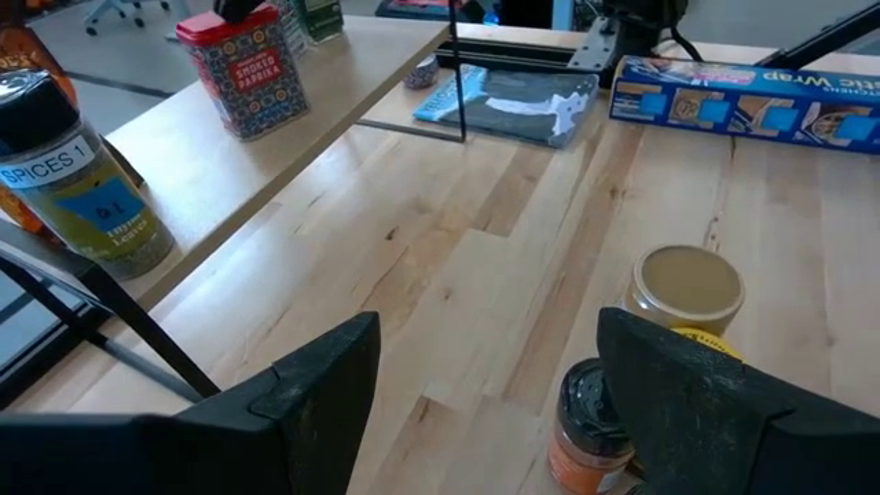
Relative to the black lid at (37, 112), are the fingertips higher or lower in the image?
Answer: The fingertips are lower in the image.
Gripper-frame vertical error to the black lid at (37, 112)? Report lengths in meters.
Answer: It's 0.047 meters up.
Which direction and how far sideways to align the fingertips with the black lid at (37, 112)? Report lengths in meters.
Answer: Probably 0.186 meters left.
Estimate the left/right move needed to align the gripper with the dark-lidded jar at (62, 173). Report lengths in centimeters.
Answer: My estimate is 18.6 centimeters left.
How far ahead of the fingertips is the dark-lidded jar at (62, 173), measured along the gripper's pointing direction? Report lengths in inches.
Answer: 4.2 inches forward.
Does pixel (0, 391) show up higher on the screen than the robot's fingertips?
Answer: No.
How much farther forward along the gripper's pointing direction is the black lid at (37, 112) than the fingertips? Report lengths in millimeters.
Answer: Estimated 102 millimeters.
